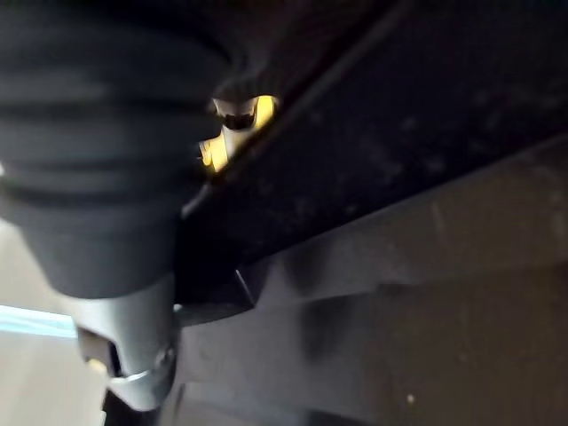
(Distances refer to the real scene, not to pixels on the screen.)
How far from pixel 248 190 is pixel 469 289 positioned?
0.222ft

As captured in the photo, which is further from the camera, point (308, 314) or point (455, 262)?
point (308, 314)

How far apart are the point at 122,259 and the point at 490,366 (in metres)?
0.092

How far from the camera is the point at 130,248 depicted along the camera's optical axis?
0.067 meters

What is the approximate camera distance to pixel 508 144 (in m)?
0.067

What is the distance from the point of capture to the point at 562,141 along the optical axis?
0.199ft

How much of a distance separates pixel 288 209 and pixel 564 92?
2.78 inches

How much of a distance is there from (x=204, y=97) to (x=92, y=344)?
0.239ft

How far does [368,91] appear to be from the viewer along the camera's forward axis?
0.208 ft

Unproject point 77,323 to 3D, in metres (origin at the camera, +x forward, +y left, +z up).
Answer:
(0.077, 0.053, -0.026)

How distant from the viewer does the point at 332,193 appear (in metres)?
0.089

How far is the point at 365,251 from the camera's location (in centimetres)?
9.4

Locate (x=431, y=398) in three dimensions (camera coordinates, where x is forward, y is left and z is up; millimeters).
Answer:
(78, -45, -48)

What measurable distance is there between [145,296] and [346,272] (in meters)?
0.065

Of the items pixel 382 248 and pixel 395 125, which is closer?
pixel 395 125

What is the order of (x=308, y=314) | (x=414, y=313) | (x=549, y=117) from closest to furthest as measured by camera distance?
(x=549, y=117) → (x=414, y=313) → (x=308, y=314)

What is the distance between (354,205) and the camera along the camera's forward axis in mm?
91

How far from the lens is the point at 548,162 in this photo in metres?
0.062

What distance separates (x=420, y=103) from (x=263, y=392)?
13.6 cm

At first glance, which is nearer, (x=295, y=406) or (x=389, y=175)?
(x=389, y=175)

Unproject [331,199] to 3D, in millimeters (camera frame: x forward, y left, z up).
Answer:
(91, -20, 9)

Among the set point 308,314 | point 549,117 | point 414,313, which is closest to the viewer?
point 549,117

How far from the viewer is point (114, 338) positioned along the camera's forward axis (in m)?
0.079
